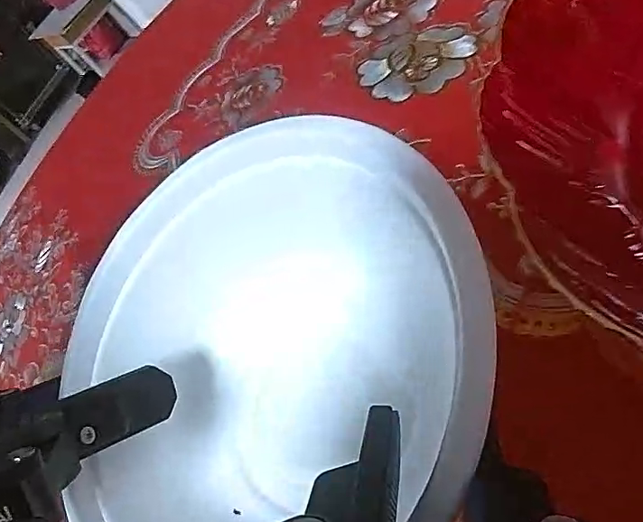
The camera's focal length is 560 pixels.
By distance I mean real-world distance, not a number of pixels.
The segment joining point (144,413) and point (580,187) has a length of 14.7 centimeters.
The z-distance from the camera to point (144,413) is 16.6 centimeters.
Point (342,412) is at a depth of 16.7 centimeters.
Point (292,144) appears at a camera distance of 16.7 centimeters.
